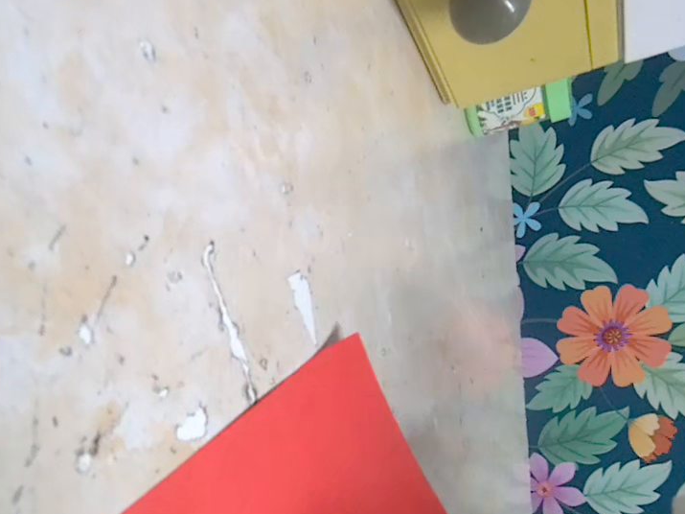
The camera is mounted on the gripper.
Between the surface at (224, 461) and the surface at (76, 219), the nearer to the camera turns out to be the surface at (76, 219).
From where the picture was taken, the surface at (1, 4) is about 8.8cm away.
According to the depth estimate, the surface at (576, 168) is 70.7cm from the camera.
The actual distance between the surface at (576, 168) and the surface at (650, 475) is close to 27.5cm.
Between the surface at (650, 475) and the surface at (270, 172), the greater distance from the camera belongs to the surface at (650, 475).
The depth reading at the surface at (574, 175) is 70.7cm.
